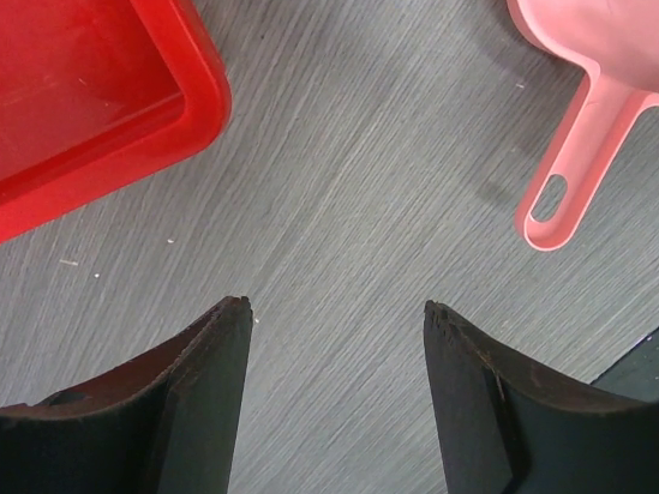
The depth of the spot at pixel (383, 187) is 0.26 meters.
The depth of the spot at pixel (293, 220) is 0.27 meters.
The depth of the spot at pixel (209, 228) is 0.27 meters.
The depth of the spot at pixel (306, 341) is 0.31 meters.
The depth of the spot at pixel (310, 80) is 0.23 meters.
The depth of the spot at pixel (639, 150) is 0.24 meters.
